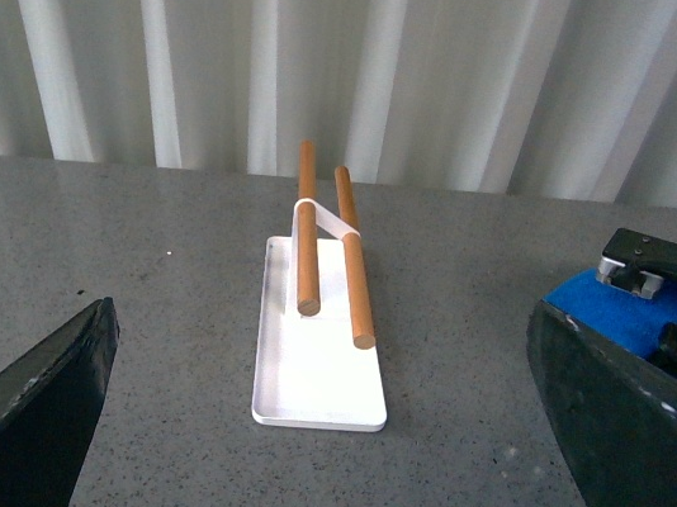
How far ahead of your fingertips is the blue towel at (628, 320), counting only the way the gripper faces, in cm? 19.2 cm along the approach axis.
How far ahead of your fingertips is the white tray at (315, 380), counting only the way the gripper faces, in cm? 21.7 cm along the approach axis.
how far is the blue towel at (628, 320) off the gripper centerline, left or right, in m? Approximately 0.245 m to the right.
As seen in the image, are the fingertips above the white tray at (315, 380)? Yes.
